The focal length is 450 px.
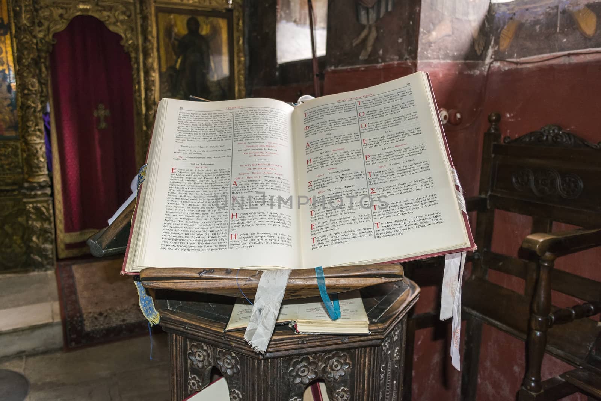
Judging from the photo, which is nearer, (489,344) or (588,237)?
(588,237)

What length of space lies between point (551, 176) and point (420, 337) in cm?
88

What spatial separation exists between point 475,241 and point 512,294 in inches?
10.7

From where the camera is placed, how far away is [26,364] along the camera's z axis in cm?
236

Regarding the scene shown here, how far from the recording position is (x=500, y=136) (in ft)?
6.42

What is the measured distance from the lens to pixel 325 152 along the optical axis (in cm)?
85

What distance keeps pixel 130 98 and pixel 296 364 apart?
131 inches

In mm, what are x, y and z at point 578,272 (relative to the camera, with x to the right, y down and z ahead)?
(1064, 276, 1725)

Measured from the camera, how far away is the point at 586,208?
5.27 feet

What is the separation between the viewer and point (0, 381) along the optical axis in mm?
2172

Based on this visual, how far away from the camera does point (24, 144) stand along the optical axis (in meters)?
3.37

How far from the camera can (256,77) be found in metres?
3.68

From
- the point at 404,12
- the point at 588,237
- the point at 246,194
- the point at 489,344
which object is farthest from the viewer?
the point at 489,344

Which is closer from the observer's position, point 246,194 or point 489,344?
point 246,194

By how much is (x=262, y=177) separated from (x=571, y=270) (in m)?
1.49

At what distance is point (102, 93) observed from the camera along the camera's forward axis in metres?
3.56

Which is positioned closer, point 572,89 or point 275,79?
point 572,89

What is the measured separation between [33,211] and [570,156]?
3.45 metres

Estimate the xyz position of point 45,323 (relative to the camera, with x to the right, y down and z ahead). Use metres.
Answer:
(-1.41, 0.68, 2.49)

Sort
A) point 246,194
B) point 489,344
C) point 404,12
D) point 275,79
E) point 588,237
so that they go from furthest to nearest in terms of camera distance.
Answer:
point 275,79, point 489,344, point 404,12, point 588,237, point 246,194

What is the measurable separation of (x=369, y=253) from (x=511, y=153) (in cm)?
142

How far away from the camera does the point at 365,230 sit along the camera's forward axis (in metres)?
0.75

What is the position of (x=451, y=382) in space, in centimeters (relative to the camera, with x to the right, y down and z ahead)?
(73, 88, 217)
